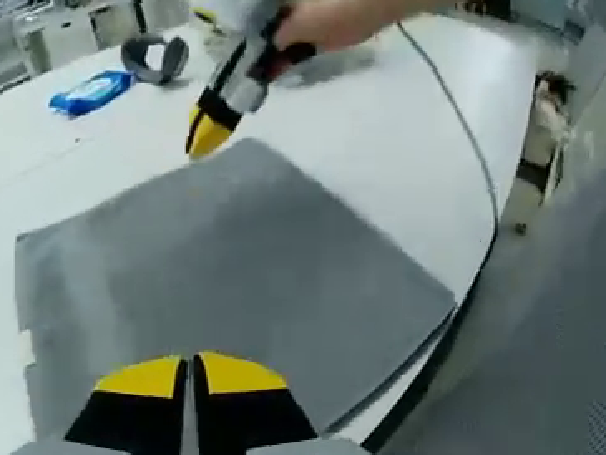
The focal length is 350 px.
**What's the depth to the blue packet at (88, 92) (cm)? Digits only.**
59.4

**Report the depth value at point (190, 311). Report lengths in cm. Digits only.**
29.5

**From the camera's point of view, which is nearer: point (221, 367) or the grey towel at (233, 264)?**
point (221, 367)

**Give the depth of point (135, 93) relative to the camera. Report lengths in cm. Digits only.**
63.9

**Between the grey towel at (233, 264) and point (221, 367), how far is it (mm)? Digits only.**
245

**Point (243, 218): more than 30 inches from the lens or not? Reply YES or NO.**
NO.

